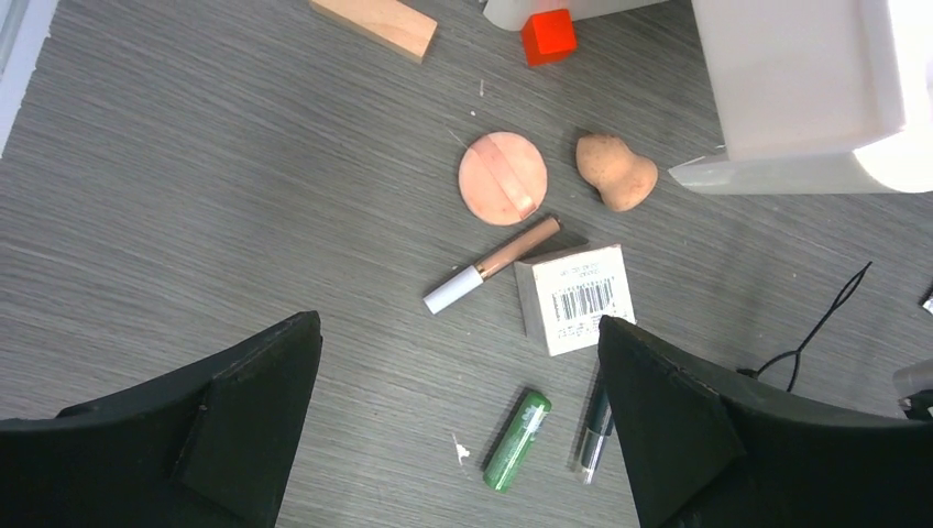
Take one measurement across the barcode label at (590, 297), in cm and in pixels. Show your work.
Actual span ≈ 3.6 cm
Endpoints: (555, 307), (612, 292)
Apparent span = √((612 - 555)² + (307 - 292)²) = 59 px
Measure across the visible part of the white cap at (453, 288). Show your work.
Actual span ≈ 3.9 cm
Endpoints: (427, 306), (478, 273)
Apparent span = √((478 - 427)² + (306 - 273)²) = 61 px
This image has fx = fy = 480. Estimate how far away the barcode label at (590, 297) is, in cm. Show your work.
Distance from the camera = focal length · actual span / apparent span = 480 · 3.6 / 59 = 29.3 cm
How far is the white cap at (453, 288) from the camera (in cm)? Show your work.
Distance from the camera = focal length · actual span / apparent span = 480 · 3.9 / 61 = 30.7 cm
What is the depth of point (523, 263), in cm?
30.2
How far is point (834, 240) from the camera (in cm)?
36.2
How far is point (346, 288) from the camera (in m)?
0.307
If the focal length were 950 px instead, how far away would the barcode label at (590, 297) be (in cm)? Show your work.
Distance from the camera = focal length · actual span / apparent span = 950 · 3.6 / 59 = 58.0 cm
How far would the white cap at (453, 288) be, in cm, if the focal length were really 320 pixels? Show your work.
Distance from the camera = focal length · actual span / apparent span = 320 · 3.9 / 61 = 20.5 cm
